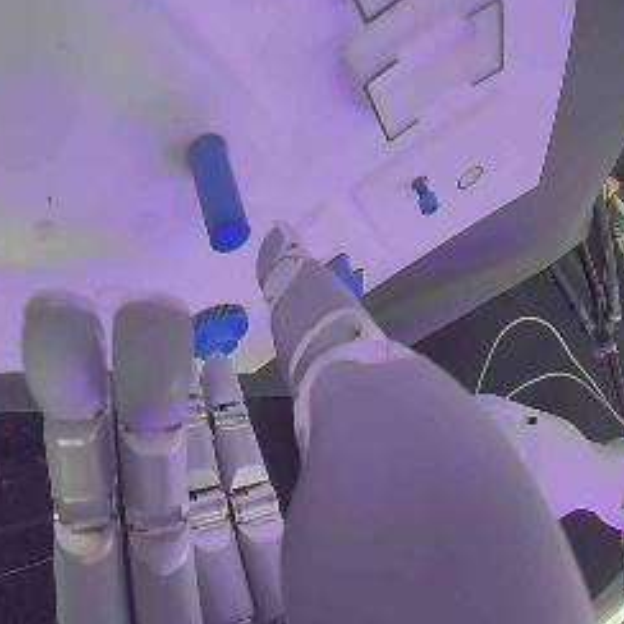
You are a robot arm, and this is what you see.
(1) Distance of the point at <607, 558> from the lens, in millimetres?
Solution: 709 mm.
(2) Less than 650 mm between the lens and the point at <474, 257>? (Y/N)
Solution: Y.
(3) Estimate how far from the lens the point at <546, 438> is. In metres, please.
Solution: 0.353 m.
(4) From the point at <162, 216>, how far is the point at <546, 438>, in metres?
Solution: 0.435 m.
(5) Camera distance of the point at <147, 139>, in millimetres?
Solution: 135 mm.
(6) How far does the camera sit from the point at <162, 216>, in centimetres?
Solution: 17.3 cm.
